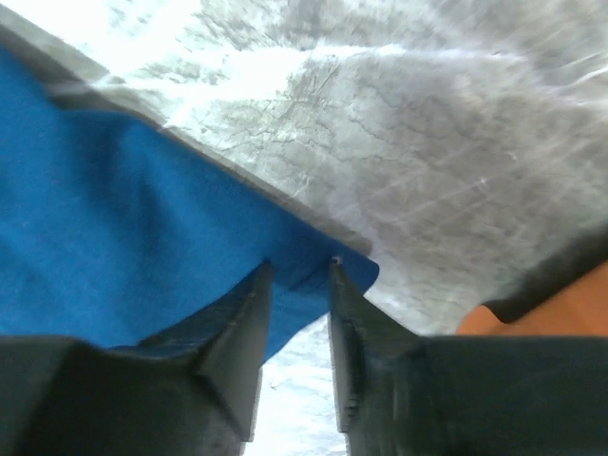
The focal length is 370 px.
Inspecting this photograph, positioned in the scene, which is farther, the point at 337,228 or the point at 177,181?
the point at 337,228

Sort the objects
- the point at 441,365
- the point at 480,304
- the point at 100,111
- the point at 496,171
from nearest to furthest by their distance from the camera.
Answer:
1. the point at 441,365
2. the point at 100,111
3. the point at 496,171
4. the point at 480,304

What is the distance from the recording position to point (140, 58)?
10.7cm

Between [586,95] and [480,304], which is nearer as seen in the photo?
[586,95]

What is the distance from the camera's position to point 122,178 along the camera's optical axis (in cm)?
12.2

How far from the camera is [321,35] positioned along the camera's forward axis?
0.352ft

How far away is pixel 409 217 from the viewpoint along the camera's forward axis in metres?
0.15

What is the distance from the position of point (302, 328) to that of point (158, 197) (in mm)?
100

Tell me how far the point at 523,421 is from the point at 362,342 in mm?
46

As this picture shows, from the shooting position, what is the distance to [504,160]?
5.53 inches

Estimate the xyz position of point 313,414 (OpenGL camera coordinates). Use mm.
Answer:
(2, -133, -261)

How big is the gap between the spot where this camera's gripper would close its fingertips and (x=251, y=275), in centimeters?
2.4

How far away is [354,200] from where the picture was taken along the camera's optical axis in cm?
14.6

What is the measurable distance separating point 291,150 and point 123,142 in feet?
0.17

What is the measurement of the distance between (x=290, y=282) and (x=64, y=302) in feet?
0.30

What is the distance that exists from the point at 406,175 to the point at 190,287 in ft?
0.33

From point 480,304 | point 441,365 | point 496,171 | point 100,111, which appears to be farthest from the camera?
point 480,304

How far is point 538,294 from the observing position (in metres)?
0.20

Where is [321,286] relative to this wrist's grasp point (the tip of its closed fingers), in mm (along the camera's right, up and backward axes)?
(10, -9, -19)

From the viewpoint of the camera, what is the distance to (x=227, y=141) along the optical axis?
0.12m

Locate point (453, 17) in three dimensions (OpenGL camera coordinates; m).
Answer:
(0.041, 0.061, -0.108)

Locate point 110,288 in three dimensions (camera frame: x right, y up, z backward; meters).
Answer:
(-0.079, -0.024, -0.145)

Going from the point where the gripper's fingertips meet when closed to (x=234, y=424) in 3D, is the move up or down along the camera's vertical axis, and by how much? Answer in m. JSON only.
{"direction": "down", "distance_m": 0.027}

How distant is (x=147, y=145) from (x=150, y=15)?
3.7 cm

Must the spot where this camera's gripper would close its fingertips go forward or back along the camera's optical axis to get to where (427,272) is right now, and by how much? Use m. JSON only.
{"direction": "forward", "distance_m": 0.028}

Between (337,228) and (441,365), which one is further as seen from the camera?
(337,228)

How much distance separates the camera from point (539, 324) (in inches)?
6.31
